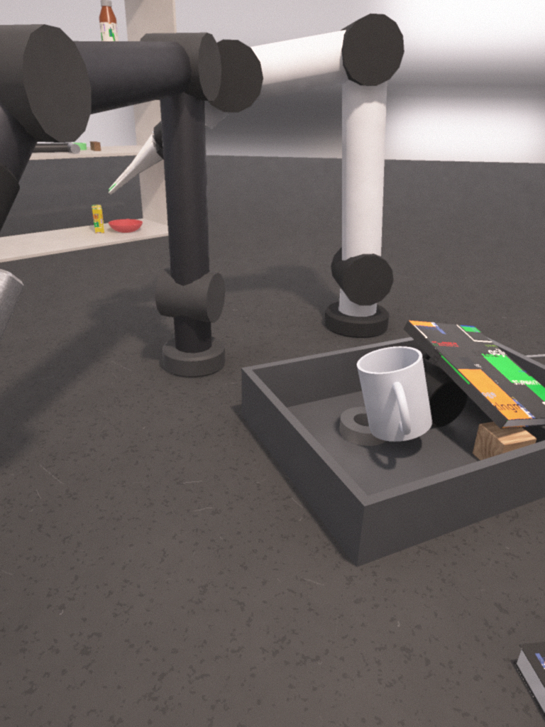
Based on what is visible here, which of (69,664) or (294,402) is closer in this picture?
(69,664)

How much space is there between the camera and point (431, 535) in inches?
20.98

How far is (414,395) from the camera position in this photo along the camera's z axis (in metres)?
0.617

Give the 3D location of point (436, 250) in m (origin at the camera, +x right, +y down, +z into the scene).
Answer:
(0.519, -0.355, 1.648)

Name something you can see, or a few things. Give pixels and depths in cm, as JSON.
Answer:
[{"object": "mug", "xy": [392, 387], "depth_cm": 60.9}]

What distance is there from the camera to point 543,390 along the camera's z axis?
0.697 meters

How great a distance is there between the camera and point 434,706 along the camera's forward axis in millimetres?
386

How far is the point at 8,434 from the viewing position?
69.0 cm

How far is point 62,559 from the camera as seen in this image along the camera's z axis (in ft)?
1.650

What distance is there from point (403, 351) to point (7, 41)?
0.506 metres

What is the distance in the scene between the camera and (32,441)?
2.221 feet

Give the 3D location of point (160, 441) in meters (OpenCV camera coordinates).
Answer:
(-0.147, 0.102, 0.683)

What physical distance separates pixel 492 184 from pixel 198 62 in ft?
9.995

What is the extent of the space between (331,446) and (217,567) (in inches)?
9.32

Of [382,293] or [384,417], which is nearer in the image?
[384,417]

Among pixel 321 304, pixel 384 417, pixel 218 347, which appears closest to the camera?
pixel 384 417

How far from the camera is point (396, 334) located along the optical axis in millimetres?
1024

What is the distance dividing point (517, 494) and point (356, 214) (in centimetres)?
55.5
